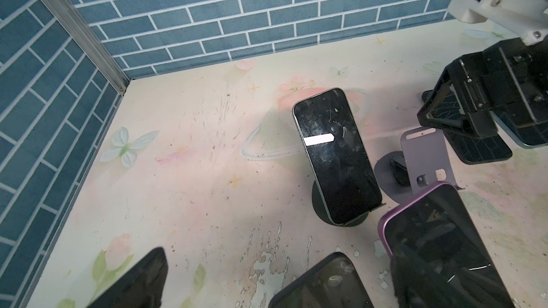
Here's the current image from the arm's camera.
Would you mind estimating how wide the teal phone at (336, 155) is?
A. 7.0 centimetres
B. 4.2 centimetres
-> A
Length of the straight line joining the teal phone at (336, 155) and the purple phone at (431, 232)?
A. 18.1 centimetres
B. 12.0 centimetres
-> B
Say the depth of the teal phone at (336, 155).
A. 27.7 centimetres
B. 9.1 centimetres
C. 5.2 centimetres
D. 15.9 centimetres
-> A
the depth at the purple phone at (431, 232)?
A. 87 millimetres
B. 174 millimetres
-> B
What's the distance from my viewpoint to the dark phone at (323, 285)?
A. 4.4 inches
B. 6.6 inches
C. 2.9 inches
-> B
